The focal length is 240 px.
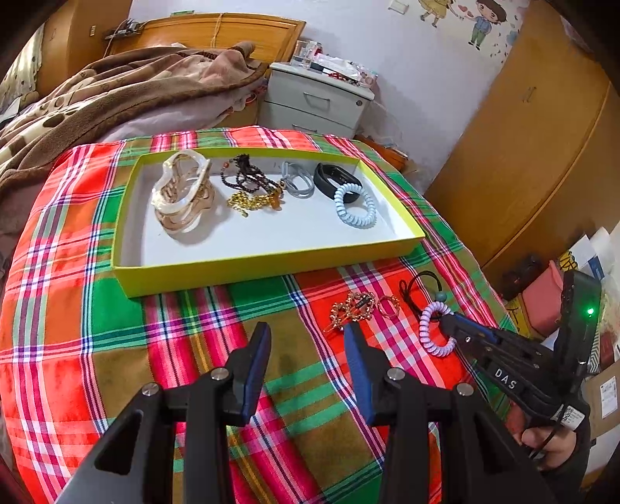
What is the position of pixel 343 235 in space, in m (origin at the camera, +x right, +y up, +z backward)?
(0.037, 0.032, -0.237)

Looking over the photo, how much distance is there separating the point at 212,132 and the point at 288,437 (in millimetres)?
371

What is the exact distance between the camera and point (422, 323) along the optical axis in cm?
19.4

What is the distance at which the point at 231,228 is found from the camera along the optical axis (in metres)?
0.197

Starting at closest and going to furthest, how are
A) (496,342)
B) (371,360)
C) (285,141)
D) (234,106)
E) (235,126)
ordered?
(371,360)
(496,342)
(285,141)
(234,106)
(235,126)

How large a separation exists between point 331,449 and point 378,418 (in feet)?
0.272

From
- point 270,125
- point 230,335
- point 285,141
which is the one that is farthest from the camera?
point 270,125

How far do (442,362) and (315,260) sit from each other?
0.150m

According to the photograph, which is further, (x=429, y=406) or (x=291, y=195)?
(x=291, y=195)

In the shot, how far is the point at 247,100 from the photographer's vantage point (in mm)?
723

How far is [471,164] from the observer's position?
89.9 centimetres

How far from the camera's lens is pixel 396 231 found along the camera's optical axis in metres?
0.265

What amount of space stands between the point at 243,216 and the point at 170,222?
0.225 feet

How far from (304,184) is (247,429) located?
0.254m

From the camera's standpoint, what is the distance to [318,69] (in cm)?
76.0

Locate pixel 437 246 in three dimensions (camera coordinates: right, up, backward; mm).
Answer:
(180, 28, -292)

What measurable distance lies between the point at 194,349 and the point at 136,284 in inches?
2.21

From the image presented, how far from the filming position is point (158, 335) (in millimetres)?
127

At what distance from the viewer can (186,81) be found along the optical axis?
17.24 inches

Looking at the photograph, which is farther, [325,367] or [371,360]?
[325,367]

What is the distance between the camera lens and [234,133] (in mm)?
306

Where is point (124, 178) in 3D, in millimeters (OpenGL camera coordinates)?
(-202, 98, -195)

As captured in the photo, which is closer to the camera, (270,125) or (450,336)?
(450,336)
